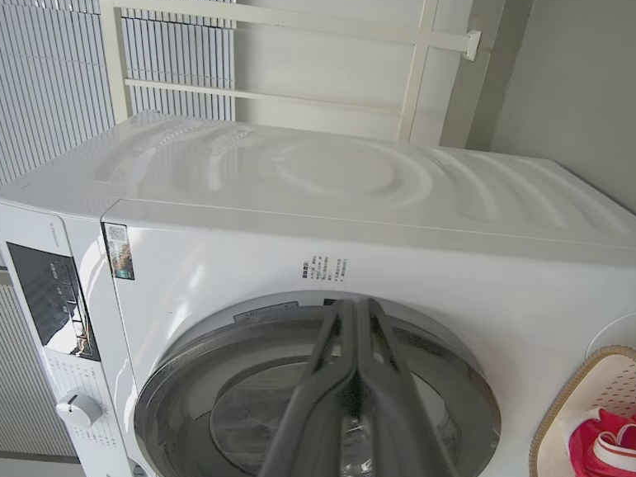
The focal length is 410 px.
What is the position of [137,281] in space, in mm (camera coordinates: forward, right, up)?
(454, -198, -47)

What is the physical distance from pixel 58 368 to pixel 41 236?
197 mm

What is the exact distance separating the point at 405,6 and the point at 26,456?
8.840 ft

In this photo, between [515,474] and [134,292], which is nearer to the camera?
[134,292]

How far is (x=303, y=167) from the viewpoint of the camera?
623 millimetres

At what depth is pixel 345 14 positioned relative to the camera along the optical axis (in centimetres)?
124.4

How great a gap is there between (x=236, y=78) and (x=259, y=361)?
3.577ft

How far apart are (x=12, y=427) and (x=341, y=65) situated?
2.286 metres

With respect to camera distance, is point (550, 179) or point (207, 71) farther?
point (207, 71)

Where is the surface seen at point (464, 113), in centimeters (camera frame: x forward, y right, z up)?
(121.9, 43.2, 37.0)

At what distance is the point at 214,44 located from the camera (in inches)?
50.94

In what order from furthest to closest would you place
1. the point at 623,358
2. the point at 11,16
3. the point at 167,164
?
the point at 11,16 > the point at 167,164 > the point at 623,358

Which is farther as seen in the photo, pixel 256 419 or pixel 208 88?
pixel 208 88

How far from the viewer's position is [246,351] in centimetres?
45.5

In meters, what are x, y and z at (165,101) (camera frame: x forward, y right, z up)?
(1.332, -0.473, 0.423)

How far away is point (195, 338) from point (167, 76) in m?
1.128

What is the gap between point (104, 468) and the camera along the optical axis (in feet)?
2.014

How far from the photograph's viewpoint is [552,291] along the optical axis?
0.445 meters

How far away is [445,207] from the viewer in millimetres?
527

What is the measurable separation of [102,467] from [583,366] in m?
0.715

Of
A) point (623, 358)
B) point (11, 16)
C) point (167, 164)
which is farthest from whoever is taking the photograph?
point (11, 16)

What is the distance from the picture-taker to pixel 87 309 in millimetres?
478

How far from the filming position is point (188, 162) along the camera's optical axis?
1.957 ft
